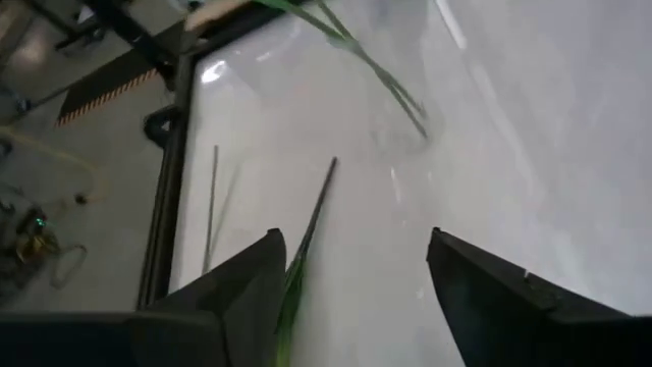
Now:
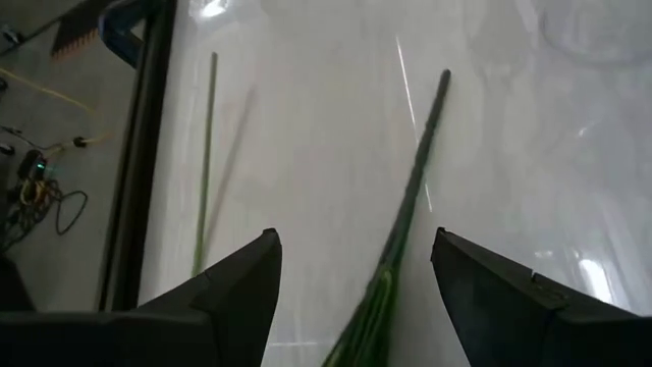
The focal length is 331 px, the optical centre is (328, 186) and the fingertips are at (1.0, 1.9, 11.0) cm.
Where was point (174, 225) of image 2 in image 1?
[189, 259]
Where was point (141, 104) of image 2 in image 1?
[172, 175]
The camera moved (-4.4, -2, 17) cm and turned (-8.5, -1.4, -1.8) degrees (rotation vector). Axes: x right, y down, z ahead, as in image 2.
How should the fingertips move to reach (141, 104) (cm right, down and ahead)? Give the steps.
Same point in image 1: (172, 175)
Lens distortion: small
With the camera's turn undone = (172, 175) rotated by (8.5, 1.4, 1.8) degrees = (180, 121)
Disparity in x = 180 - 141 = 39 px
Pixels from centre = 180 - 328 = -148 px
Depth = (focal length * move right - pixels from centre * move ahead) / disparity = (331 * (-4.4) - (-148) * 17) / 39 = (-1456.4 - (-2516)) / 39 = 1059.6 / 39 = 27.2 cm
Right of the camera: about -15.6 cm
Down from the camera: about -6.8 cm
Offset = (right, down, depth) - fingertips = (-15.6, -6.8, 27.2) - (1.0, 1.9, 11.0) = (-16.6, -8.7, 16.2) cm
Would the fingertips close on that exact spot? no
